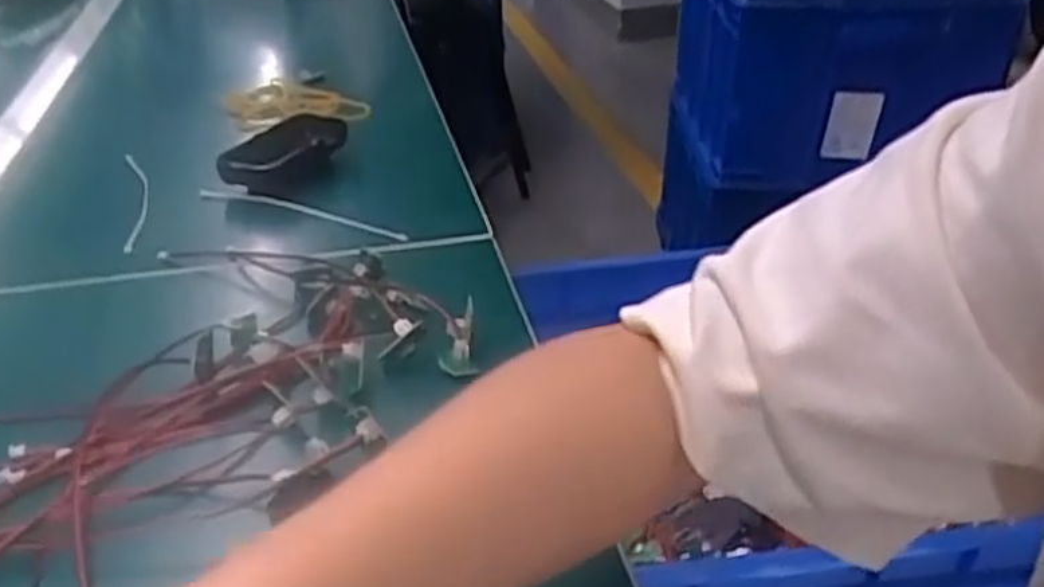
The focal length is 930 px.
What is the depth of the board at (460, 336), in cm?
48.4
